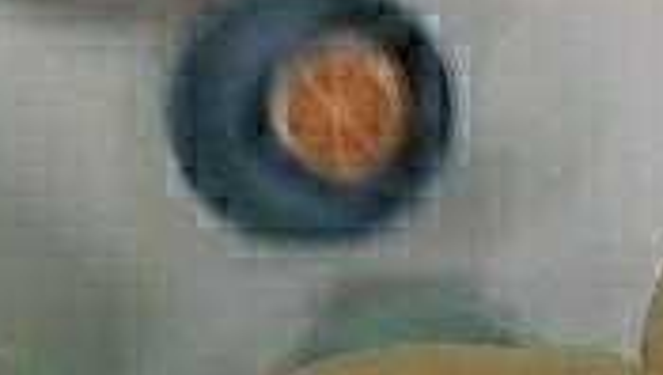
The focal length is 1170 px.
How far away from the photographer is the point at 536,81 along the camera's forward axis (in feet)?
1.614

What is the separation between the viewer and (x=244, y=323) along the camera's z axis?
0.480 metres

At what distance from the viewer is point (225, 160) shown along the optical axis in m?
0.465

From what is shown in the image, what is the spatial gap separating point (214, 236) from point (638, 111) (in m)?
0.183

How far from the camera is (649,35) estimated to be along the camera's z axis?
48.8cm

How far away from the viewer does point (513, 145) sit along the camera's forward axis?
19.19 inches

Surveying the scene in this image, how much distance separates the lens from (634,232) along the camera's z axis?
1.544ft

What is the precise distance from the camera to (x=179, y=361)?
1.579 feet

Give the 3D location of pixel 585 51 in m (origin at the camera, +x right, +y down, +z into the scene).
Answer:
(0.107, -0.059, 0.492)

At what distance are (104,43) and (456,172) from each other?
0.153 m

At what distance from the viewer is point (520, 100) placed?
49.1 cm

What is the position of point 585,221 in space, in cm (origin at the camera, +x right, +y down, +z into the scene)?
(10.4, 1.3, 47.5)

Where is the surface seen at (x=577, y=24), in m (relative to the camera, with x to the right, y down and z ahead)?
(0.104, -0.070, 0.494)

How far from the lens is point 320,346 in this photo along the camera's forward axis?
0.475 m

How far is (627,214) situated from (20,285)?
0.246 m
